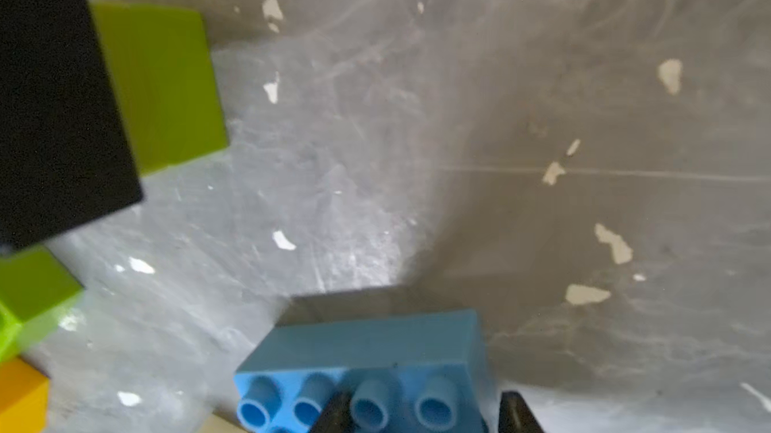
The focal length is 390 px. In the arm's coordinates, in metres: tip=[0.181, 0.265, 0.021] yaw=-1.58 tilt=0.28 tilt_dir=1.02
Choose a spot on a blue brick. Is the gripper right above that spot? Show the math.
Blue brick: at (368, 372)
Where the gripper would land: (421, 414)
Gap right in the picture ≈ -0.012 m
Gap up in the picture ≈ 0.012 m
Picture right, in the arm's axes = (cos(yaw), sin(yaw)) = (cos(-1.58), sin(-1.58)) = (-0.009, -1.000)
Picture up, in the arm's axes = (-sin(yaw), cos(yaw)) = (1.000, -0.009)
Move = gap right * picture right + gap up * picture up = -0.012 * (-0.009, -1.000) + 0.012 * (1.000, -0.009) = (0.012, 0.012) m
New position = tip + move = (0.181, 0.265) + (0.012, 0.012) = (0.193, 0.277) m
Distance to move = sqrt(0.012^2 + 0.012^2) = 0.017 m
Lined up (within 0.02 m)? 0.017 < 0.02, so yes
